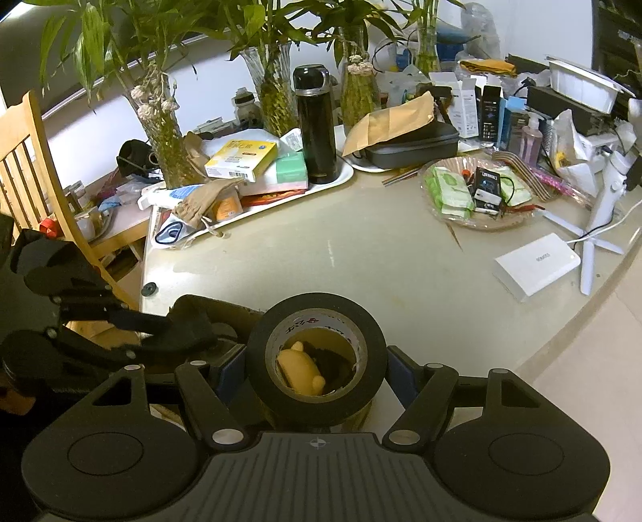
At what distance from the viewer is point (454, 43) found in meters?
0.872

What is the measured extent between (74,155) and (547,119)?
1571mm

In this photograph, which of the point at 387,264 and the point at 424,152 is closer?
the point at 387,264

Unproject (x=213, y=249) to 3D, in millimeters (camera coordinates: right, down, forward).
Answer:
(-183, -51, 509)

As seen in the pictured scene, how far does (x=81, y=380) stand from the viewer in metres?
0.137

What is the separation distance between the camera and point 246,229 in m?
0.534

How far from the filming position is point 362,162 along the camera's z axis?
0.620 m

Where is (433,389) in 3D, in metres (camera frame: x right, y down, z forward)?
(0.033, 0.031, 0.077)

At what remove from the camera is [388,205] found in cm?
52.7

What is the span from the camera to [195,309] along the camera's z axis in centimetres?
34.5

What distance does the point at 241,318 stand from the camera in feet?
1.055

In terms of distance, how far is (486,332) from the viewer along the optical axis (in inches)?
12.99

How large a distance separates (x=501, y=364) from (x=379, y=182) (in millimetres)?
422

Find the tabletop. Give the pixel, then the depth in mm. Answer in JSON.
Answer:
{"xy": [361, 264], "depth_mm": 435}

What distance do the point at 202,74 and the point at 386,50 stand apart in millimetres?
761

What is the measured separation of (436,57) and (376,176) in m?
0.462

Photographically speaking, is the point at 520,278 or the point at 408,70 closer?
the point at 520,278

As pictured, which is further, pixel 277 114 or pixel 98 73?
pixel 277 114
